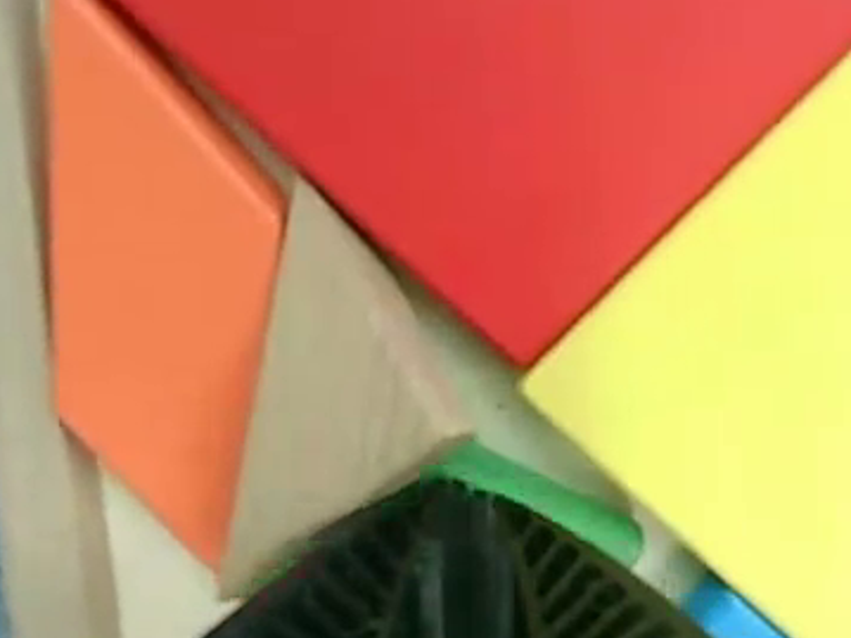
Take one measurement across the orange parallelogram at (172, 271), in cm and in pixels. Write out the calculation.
Real span ≈ 2.6 cm
Edges: (48, 271), (278, 271)
Apparent span = 278 − 48 = 230 px
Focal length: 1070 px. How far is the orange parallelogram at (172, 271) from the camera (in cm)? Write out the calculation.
Distance from the camera = focal length × real span ÷ apparent span = 1070 × 2.6 ÷ 230 = 12.1 cm
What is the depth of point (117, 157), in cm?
11.6
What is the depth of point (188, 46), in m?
0.113
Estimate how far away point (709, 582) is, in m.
0.130
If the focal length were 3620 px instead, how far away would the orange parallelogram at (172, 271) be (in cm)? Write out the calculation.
Distance from the camera = focal length × real span ÷ apparent span = 3620 × 2.6 ÷ 230 = 40.9 cm
